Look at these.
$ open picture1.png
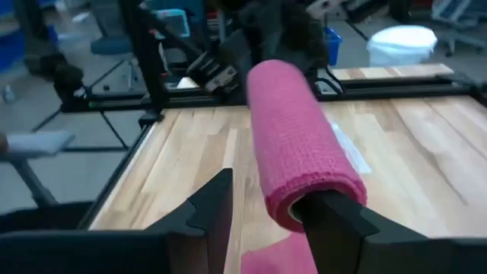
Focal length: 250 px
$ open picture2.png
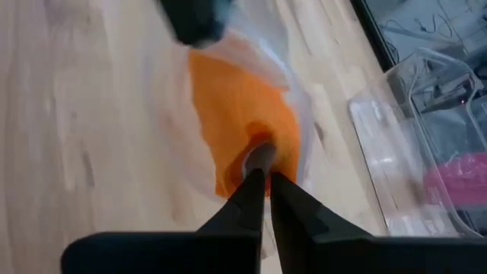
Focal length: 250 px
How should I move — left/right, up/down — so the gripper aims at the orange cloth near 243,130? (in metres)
0.011 left / 0.017 up

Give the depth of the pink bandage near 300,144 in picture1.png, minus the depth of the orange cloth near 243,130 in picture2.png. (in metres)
-0.024

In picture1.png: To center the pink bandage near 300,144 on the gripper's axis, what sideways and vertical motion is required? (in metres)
0.011 right / 0.020 up

